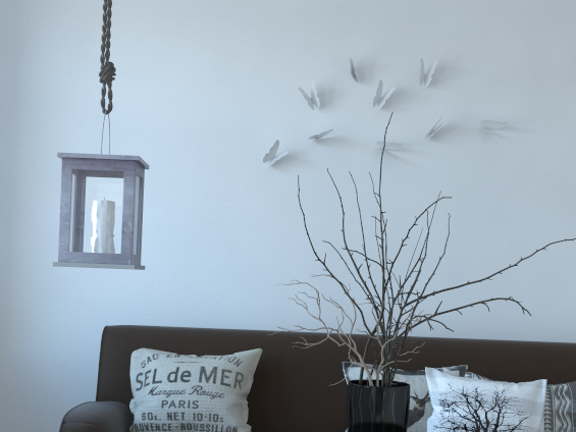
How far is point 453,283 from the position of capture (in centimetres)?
385

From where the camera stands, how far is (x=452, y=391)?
129 inches

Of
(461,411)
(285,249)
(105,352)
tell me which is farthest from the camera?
(285,249)

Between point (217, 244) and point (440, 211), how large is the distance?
97 centimetres

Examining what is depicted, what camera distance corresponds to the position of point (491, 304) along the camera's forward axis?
384 cm

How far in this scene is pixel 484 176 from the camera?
388cm

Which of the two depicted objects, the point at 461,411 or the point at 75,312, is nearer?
the point at 461,411

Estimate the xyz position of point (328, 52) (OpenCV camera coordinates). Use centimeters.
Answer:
(18, -70, 393)

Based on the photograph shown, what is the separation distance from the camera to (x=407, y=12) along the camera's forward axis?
155 inches

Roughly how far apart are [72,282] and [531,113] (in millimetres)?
2098

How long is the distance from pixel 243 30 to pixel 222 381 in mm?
1531

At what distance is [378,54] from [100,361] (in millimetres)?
1743

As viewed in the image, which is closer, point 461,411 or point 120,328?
point 461,411

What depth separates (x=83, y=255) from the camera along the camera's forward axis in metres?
2.52

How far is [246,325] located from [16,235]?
1.07 metres

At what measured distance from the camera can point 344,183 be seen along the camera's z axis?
3890 mm

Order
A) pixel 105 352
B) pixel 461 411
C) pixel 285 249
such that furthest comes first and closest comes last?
pixel 285 249 → pixel 105 352 → pixel 461 411

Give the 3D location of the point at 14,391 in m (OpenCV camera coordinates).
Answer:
(-1.18, 0.76, 3.87)

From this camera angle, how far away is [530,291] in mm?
3838

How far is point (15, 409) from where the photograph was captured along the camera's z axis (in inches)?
152

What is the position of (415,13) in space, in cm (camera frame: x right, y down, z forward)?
(55, -87, 393)

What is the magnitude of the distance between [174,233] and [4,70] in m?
1.03
